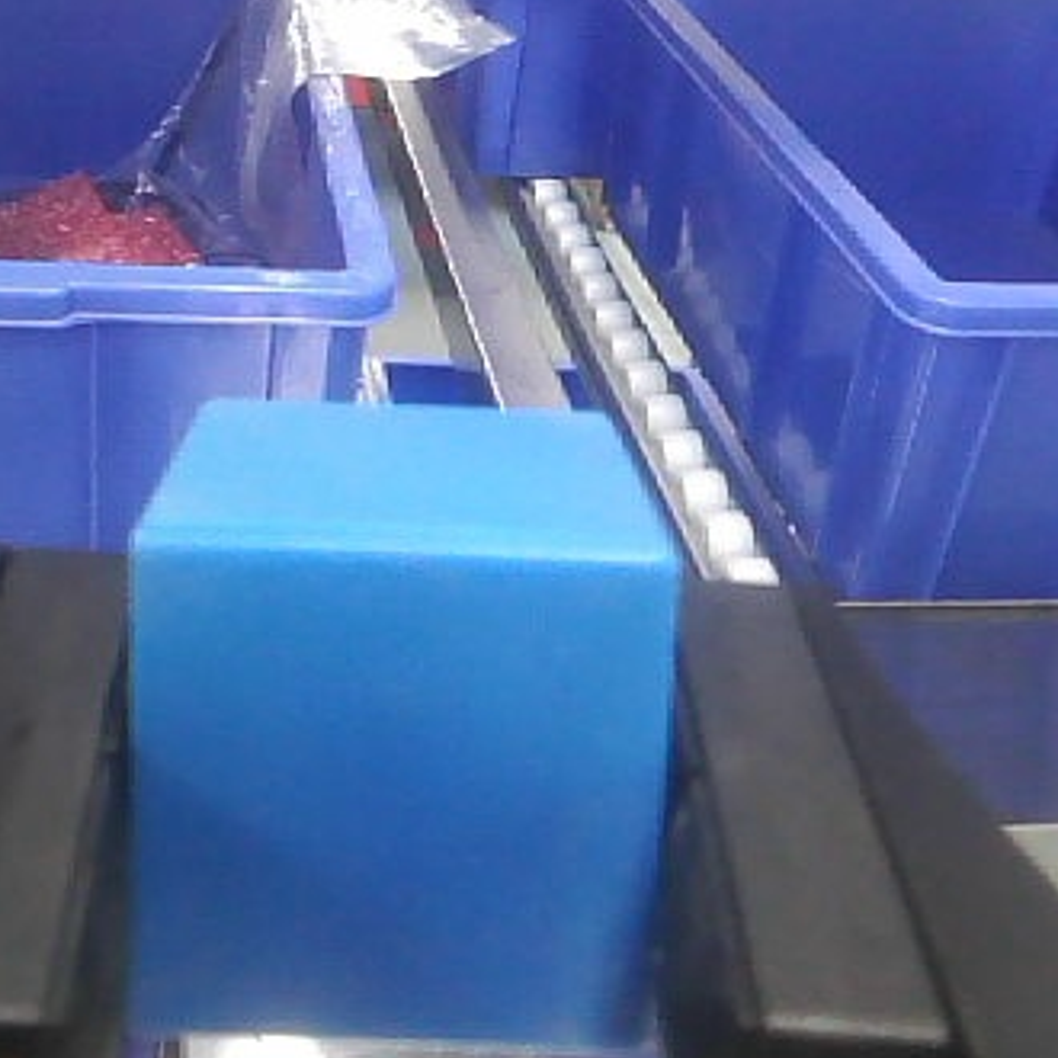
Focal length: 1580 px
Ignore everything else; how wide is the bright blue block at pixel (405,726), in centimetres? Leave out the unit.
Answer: 3.4
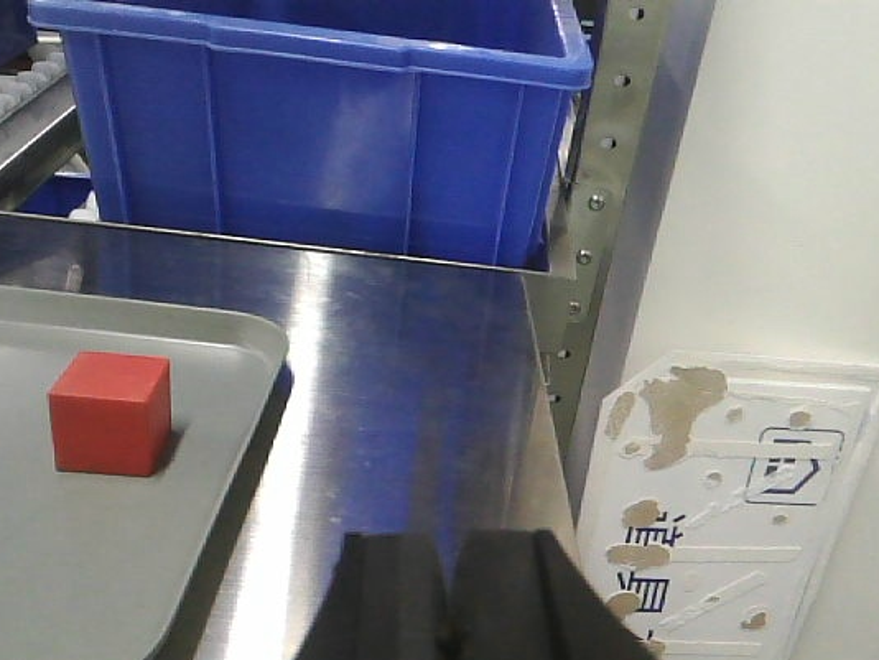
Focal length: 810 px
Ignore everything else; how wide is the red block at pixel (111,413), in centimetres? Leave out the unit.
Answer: 4.4
